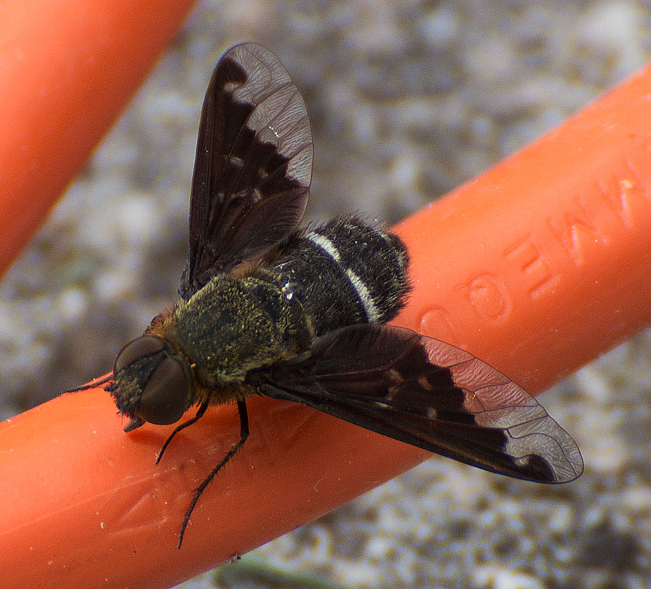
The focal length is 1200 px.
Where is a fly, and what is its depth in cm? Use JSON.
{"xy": [309, 307], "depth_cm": 4.1}
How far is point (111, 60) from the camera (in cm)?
4.1
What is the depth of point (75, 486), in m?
0.04
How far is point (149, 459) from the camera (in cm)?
3.6
